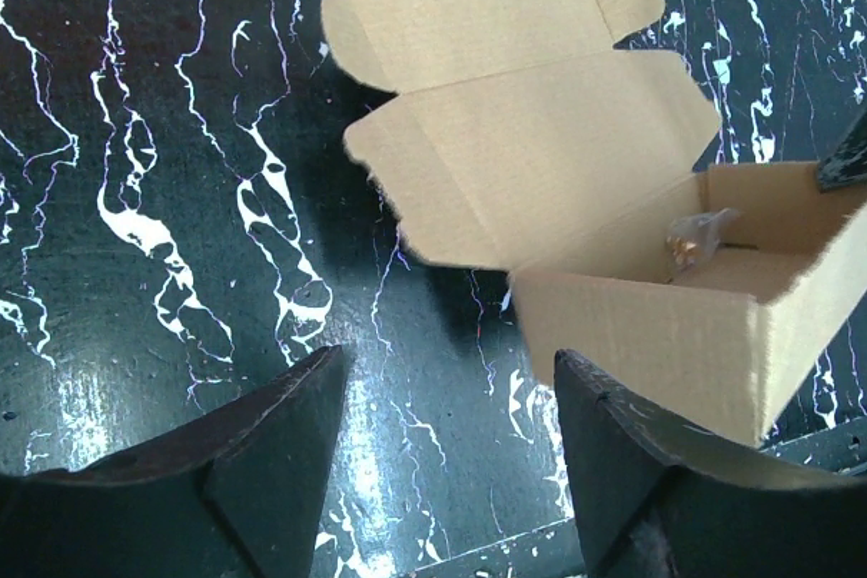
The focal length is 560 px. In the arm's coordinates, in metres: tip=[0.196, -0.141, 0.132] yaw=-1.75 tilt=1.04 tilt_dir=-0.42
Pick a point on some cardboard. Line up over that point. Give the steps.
Cardboard: pixel (532, 153)
Spot straight below the gripper: (350, 357)
Gap right in the picture ≈ 0.080 m
Gap up in the picture ≈ 0.101 m
Picture right, in the arm's axes = (cos(yaw), sin(yaw)) = (cos(-1.75), sin(-1.75)) = (-0.178, -0.984)
Picture up, in the arm's axes = (-sin(yaw), cos(yaw)) = (0.984, -0.178)
Move = gap right · picture right + gap up · picture up = 0.080 · (-0.178, -0.984) + 0.101 · (0.984, -0.178) = (0.085, -0.097) m
New position = tip + move = (0.196, -0.141) + (0.085, -0.097) = (0.281, -0.238) m
Length of the move = √(0.085² + (-0.097)²) = 0.129 m
Lined up before moving (within 0.02 m)? 0.129 ≥ 0.02, so no
